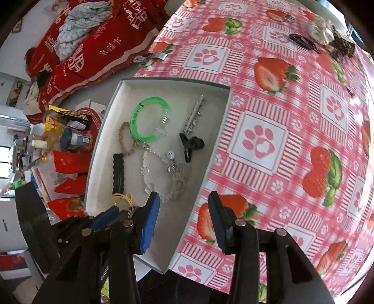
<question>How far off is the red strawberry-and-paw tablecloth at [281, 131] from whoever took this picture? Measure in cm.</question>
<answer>About 16.5cm.</answer>
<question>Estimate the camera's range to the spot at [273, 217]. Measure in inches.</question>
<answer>About 6.3in.</answer>
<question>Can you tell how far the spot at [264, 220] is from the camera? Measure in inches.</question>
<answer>About 6.5in.</answer>
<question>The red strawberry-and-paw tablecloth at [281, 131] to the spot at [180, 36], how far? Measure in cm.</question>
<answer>About 28.7cm.</answer>
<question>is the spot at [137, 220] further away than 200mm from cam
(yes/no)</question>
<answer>No.</answer>
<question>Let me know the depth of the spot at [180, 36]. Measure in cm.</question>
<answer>About 23.7cm.</answer>
